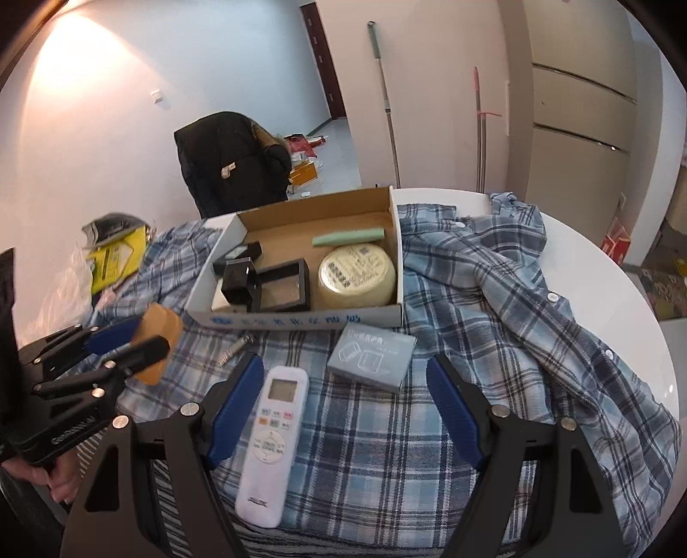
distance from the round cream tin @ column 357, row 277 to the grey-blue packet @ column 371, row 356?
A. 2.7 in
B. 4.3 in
A.
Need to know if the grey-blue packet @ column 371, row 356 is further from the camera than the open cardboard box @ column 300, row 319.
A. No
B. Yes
A.
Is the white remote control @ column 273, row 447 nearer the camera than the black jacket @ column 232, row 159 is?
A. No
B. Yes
B.
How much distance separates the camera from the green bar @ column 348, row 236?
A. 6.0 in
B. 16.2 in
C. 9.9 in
C.
